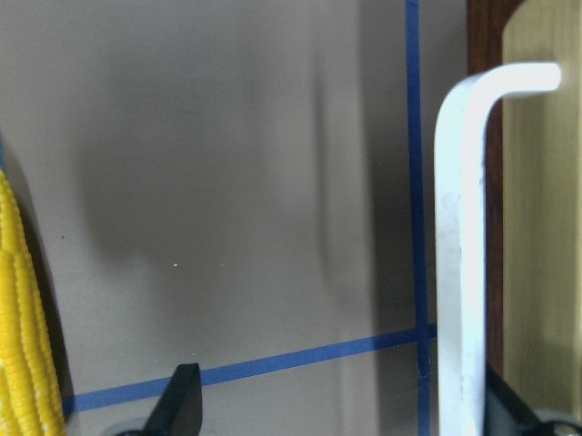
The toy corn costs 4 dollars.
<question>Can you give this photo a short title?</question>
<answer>Gray Tabletop with Blue Lines</answer>
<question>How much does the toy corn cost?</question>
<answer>The toy corn costs 4 dollars.</answer>
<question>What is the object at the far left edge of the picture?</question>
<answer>A yellow corn cob</answer>
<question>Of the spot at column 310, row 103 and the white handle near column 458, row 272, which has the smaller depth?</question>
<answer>the white handle near column 458, row 272</answer>
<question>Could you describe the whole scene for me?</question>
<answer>A gray surface is marked with blue lines, and a bumpy yellow object that looks like corn lies at the left. On the right, a curved white handle stands out in front of a beige panel with a dark brown edge. Dark gripper parts show along the bottom of the view.</answer>
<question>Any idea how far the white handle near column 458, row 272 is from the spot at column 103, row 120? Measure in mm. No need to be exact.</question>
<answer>approx. 188 mm</answer>
